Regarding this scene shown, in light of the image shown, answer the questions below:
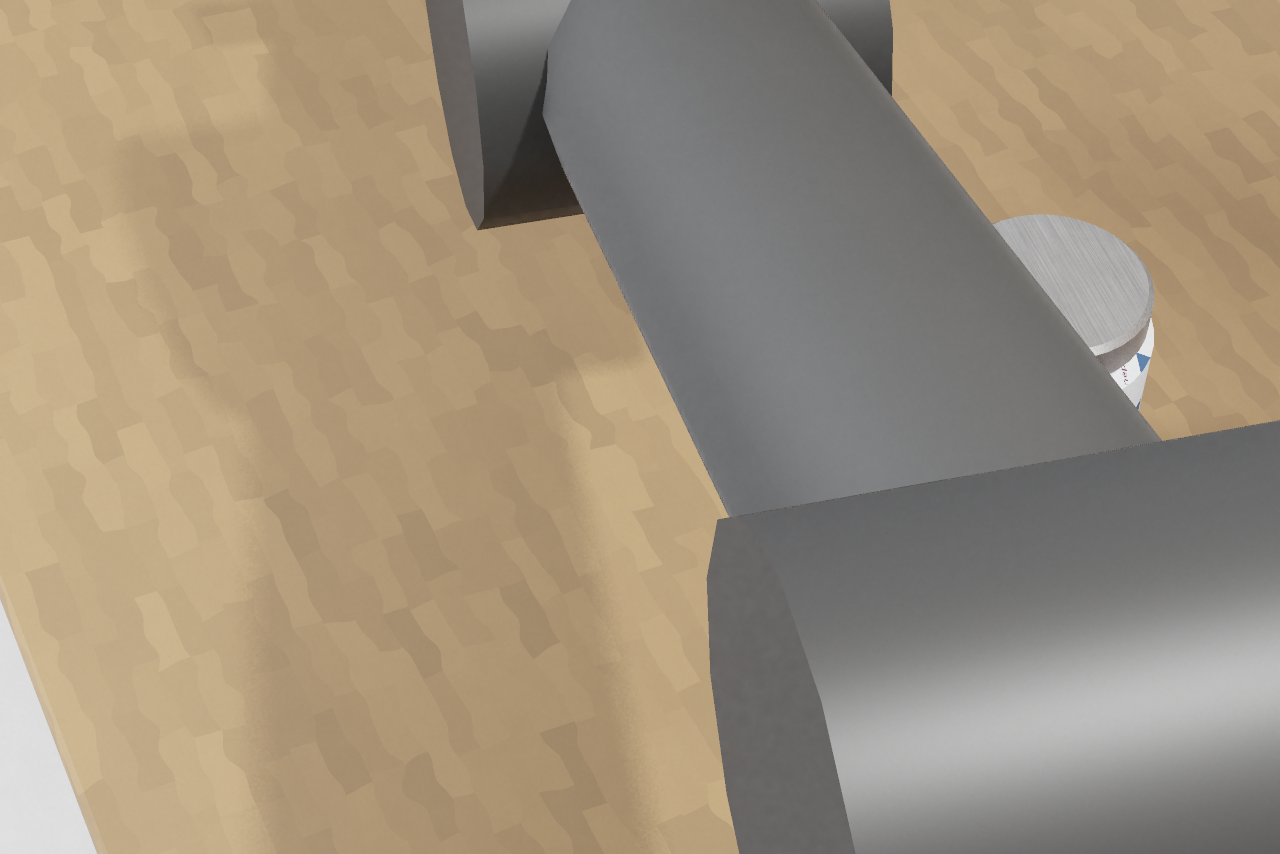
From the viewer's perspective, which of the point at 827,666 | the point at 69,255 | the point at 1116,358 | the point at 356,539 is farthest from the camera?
the point at 69,255

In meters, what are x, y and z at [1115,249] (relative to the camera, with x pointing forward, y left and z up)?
(0.764, -0.149, 0.056)

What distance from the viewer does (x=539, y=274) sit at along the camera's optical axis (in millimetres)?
911

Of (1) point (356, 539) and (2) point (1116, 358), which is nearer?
(2) point (1116, 358)

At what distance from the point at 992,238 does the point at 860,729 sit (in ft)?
0.543

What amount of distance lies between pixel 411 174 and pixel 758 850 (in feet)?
1.889

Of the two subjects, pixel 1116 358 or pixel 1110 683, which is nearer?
pixel 1110 683

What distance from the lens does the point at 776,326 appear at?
45.5 cm

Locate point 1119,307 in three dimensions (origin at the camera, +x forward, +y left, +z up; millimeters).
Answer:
(747, -147, 37)

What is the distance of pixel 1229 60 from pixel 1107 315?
29.3 cm

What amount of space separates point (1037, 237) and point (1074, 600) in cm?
43.0

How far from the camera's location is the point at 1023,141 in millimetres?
962

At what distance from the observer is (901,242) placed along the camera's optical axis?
461mm

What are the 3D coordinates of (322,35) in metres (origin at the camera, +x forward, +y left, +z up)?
(1.004, 0.131, 0.162)

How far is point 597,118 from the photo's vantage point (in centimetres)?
56.0

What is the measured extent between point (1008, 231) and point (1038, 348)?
1.129ft

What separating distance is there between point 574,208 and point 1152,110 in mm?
404

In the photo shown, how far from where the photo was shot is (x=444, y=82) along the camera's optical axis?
0.676m

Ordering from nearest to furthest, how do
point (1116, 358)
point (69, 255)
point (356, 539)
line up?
point (1116, 358) < point (356, 539) < point (69, 255)

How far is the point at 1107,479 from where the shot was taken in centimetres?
37.3

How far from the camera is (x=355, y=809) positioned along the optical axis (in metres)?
0.753

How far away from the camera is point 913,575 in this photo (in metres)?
0.353

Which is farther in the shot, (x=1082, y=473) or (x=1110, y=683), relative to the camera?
(x=1082, y=473)
